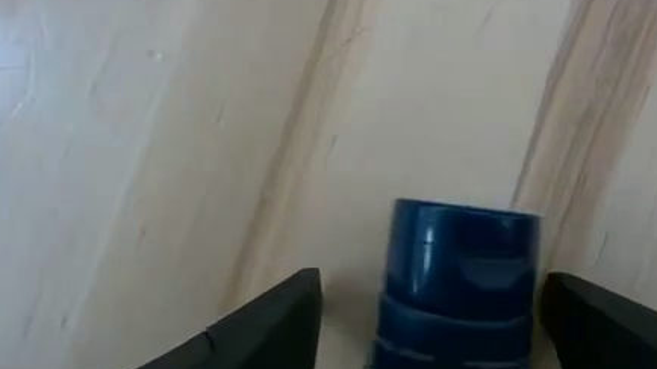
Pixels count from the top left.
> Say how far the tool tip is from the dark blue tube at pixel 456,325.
2.2 centimeters
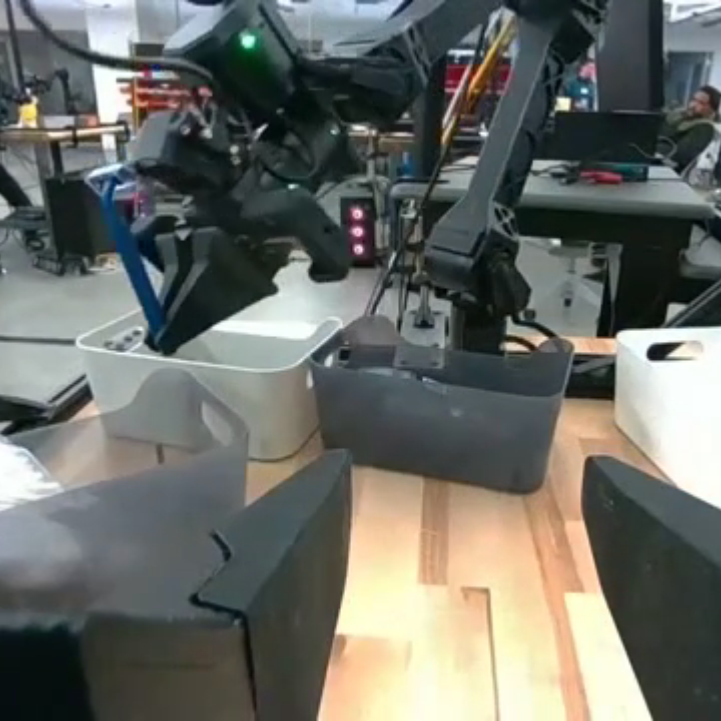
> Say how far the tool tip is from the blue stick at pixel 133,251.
36.6 centimeters
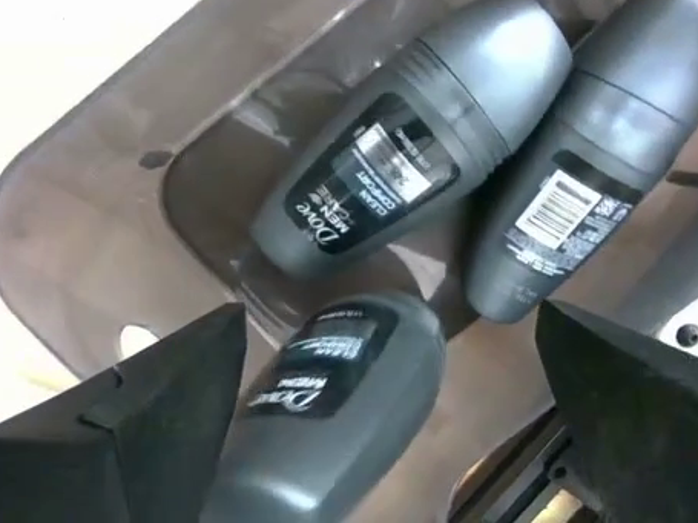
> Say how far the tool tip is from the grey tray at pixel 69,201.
13.6 centimeters
